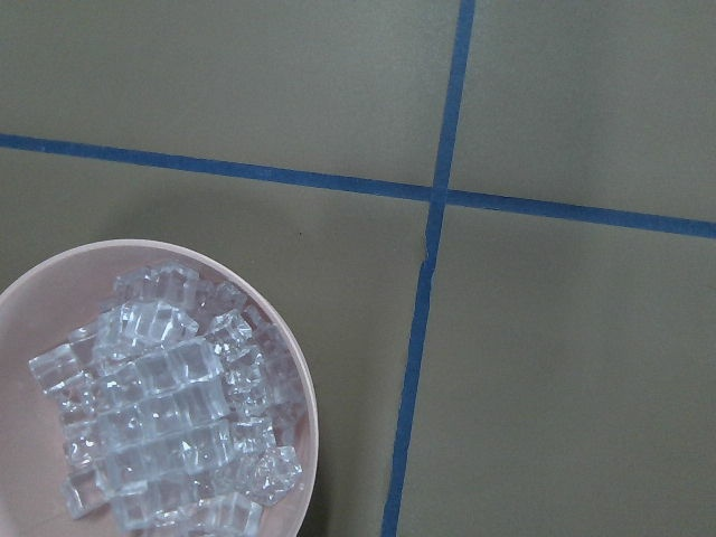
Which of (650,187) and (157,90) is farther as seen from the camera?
(157,90)

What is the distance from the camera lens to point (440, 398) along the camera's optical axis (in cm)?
34.2

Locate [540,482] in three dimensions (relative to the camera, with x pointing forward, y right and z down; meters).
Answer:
(0.334, 0.117, 0.140)

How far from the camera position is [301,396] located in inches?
11.53

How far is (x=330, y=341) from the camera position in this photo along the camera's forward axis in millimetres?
351

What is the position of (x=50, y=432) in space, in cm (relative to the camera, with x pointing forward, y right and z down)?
(32.7, -19.6, 10.5)

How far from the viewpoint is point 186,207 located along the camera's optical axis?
0.366 metres

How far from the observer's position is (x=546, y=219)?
33.9cm

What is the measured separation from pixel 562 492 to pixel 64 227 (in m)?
0.389

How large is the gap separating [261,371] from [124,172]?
18.5 centimetres

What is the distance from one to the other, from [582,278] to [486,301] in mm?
63

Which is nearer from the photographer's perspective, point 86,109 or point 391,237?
point 391,237

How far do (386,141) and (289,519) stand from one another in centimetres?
24.0

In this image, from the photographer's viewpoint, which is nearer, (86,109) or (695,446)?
(695,446)

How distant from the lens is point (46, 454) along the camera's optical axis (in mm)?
322

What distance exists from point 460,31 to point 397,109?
66 mm

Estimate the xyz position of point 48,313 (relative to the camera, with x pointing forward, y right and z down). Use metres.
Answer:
(0.306, -0.184, 0.028)

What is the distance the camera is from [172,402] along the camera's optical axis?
0.986 ft

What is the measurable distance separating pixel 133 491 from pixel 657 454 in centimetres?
32.3

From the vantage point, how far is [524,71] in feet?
1.126

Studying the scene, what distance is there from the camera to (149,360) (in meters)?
0.300
